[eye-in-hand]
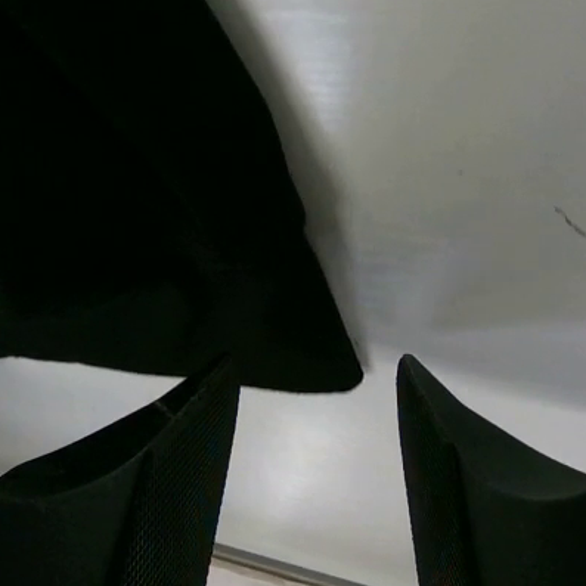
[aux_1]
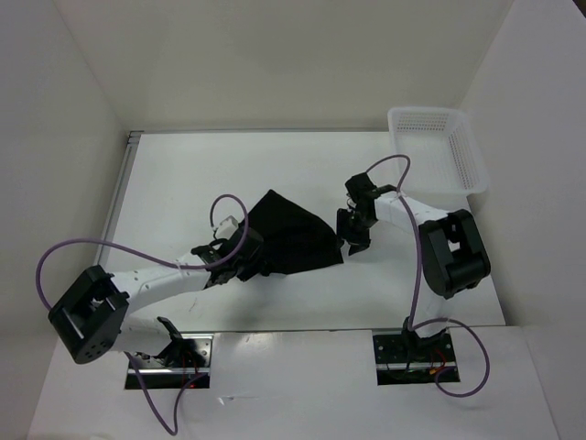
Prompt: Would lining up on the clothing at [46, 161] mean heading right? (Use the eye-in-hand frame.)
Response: Nope

